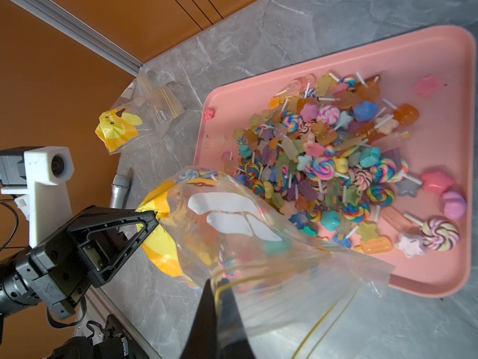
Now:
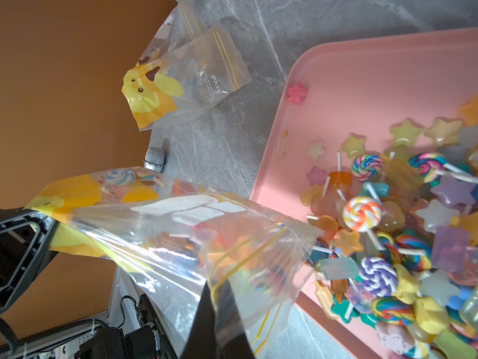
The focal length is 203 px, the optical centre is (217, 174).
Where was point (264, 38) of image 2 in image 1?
[191, 90]
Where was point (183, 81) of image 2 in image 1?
[142, 116]
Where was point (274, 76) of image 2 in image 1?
[198, 108]
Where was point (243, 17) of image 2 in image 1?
[179, 81]
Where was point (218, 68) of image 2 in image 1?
[163, 107]
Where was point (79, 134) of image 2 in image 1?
hidden
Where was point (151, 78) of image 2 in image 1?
[119, 115]
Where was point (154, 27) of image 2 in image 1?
[119, 93]
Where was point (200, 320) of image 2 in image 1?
on the gripper
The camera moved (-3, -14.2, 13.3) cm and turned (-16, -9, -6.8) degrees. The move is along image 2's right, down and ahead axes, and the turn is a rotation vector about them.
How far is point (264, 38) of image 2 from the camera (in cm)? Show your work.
Match in image 1: (191, 90)
Lens distortion: small, but non-square pixels can throw off triangulation
Depth by eye ≈ 30.9 cm
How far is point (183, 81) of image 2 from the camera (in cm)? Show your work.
Match in image 1: (142, 116)
Lens distortion: small, but non-square pixels can throw off triangulation
Depth by eye ≈ 31.0 cm
